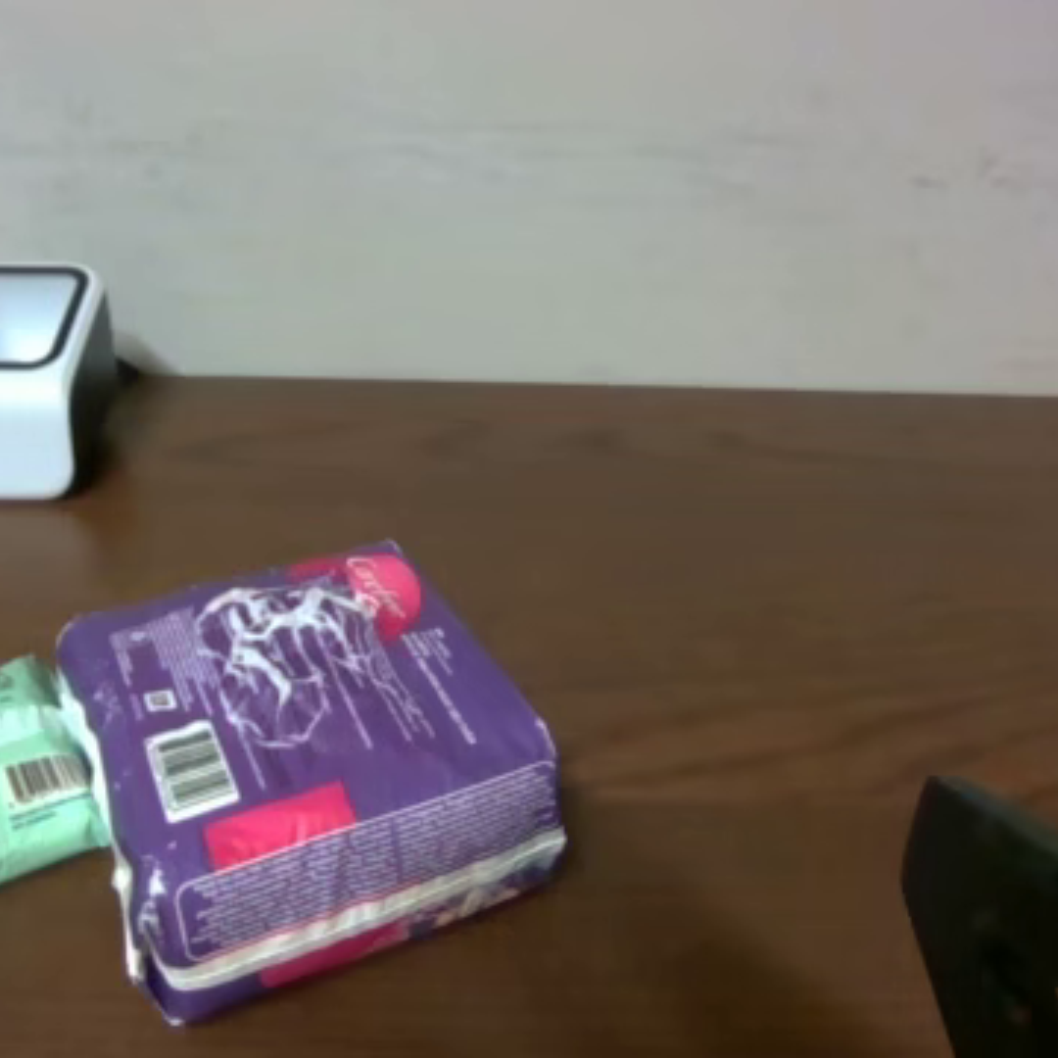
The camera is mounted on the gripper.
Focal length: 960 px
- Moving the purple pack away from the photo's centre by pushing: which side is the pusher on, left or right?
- right
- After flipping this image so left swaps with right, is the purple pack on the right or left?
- right
